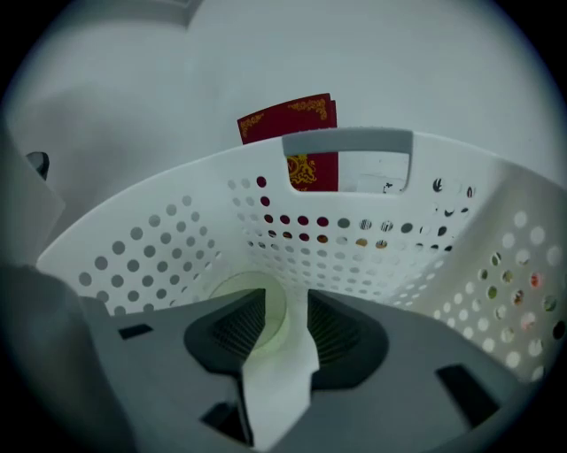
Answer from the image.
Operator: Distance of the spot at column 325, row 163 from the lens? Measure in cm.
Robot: ~18.8 cm
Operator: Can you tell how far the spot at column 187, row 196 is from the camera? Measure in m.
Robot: ~0.102 m
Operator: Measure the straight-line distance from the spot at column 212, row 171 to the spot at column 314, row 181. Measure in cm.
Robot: ~15.9 cm
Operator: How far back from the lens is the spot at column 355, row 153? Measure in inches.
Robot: ~9.9 in
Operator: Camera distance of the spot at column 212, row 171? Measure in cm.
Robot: ~10.8 cm
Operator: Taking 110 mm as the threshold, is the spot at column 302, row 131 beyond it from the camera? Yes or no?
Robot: Yes
